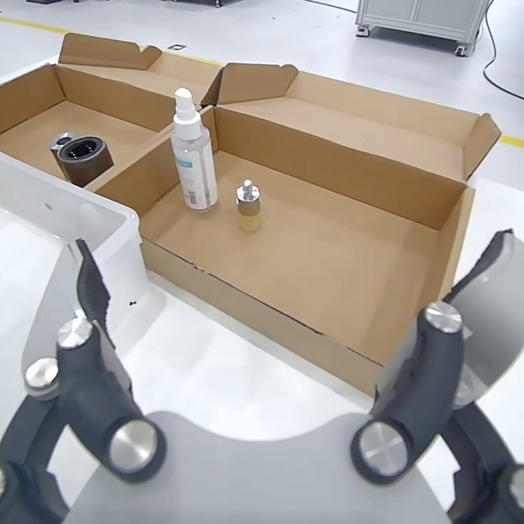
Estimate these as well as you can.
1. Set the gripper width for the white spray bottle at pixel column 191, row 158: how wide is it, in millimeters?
I'd say 38 mm.
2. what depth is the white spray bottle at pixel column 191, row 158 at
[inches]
The depth is 13.4 in.
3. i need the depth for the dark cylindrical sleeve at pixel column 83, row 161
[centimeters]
Roughly 35.4 cm from the viewpoint.
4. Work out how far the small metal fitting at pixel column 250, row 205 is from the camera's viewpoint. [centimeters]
34.9 cm from the camera.
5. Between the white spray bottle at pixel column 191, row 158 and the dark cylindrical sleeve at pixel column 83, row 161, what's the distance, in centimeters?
Roughly 11.9 cm.
